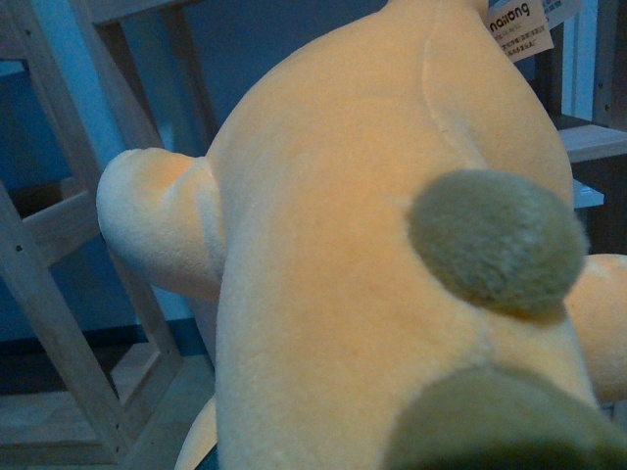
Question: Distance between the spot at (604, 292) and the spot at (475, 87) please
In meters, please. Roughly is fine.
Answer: Around 0.06 m.

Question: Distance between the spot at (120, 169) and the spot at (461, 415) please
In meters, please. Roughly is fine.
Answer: Around 0.11 m.

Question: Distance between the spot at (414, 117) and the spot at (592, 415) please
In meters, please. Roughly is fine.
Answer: Around 0.06 m.

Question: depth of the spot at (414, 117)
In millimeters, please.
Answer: I'd say 77 mm.

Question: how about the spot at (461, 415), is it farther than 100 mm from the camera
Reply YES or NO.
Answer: NO

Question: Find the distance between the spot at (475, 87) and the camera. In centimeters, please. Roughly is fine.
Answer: 10 cm, roughly.

